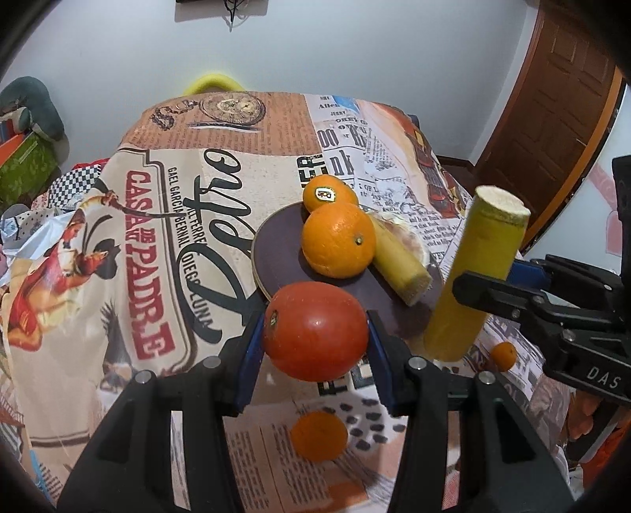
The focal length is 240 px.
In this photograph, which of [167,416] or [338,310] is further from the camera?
[338,310]

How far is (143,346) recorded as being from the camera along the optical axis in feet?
0.498

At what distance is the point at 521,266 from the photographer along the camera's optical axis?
0.110m

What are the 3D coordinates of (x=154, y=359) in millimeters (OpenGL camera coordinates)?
(-131, -85, -151)

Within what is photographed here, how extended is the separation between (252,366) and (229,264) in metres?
0.150

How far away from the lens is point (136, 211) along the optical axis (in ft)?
0.761

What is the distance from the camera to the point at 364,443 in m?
0.138

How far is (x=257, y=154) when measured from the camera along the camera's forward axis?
342mm

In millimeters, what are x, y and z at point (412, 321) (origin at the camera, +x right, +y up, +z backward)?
(89, -62, -206)

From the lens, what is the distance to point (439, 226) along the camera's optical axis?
30.7cm

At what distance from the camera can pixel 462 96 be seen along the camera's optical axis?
1.242 meters

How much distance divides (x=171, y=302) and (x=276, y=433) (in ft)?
0.450

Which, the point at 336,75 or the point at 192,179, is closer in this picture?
the point at 192,179

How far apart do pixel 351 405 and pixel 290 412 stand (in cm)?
4.7

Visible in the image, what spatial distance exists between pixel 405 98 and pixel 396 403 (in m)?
1.616

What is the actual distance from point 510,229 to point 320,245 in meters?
0.135

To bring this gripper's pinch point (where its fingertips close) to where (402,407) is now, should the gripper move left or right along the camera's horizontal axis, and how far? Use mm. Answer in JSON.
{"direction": "right", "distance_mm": 27}

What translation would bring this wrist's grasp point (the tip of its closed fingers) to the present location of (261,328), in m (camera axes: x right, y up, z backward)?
(-0.024, 0.002, 0.030)

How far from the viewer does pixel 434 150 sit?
1.639 m

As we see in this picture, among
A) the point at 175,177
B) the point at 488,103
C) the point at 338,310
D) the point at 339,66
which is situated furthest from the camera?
the point at 488,103

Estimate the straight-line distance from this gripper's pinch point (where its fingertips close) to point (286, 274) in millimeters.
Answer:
88

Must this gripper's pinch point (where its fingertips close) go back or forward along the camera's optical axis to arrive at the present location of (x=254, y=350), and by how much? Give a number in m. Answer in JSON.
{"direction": "back", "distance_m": 0.043}

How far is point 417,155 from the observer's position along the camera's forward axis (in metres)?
0.399

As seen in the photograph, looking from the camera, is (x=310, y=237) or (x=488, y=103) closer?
(x=310, y=237)

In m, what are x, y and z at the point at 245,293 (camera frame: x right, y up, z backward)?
(-0.062, -0.033, -0.202)

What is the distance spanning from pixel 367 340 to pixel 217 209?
0.769ft

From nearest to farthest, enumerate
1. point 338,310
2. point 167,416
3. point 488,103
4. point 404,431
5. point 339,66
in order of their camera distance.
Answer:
point 167,416 → point 338,310 → point 404,431 → point 339,66 → point 488,103
